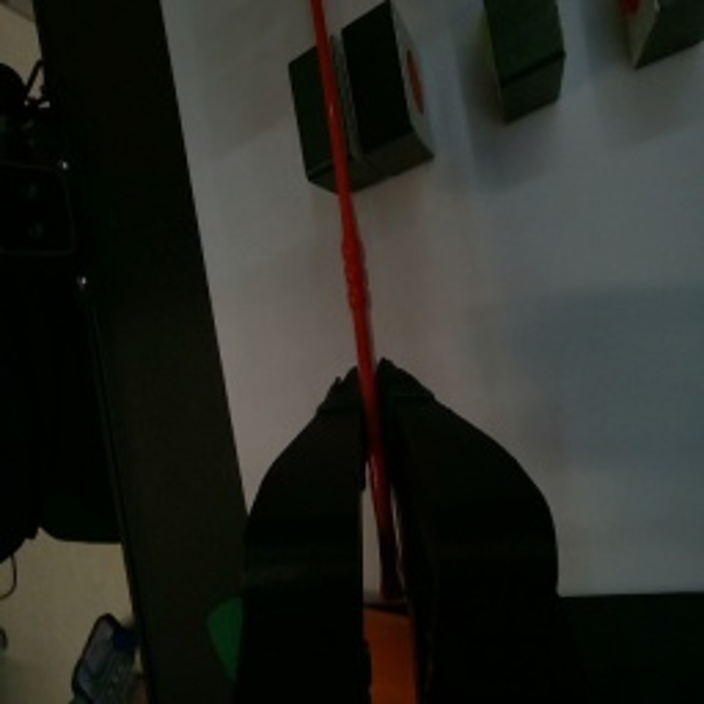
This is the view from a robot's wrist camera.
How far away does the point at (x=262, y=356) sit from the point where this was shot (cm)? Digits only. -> 22.1
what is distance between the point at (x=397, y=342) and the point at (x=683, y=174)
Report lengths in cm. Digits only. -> 11.3
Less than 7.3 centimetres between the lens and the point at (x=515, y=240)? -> No
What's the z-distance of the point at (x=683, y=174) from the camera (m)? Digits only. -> 0.146
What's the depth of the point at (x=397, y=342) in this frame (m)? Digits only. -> 0.193
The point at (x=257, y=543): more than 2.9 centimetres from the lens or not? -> Yes
